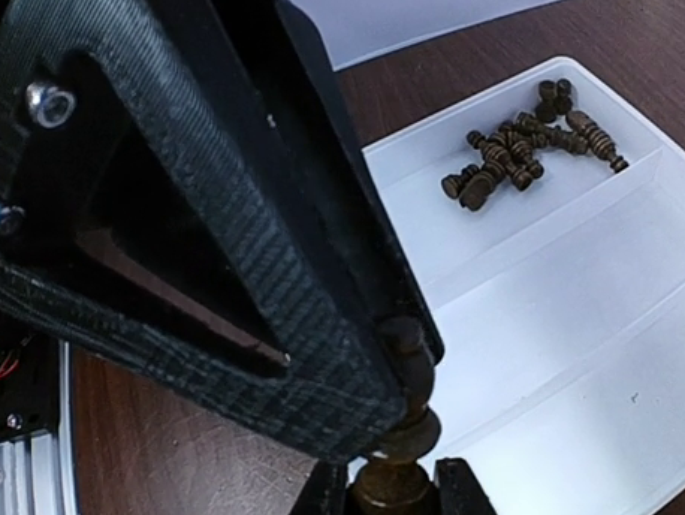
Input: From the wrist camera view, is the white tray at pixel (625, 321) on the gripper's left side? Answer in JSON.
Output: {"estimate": false}
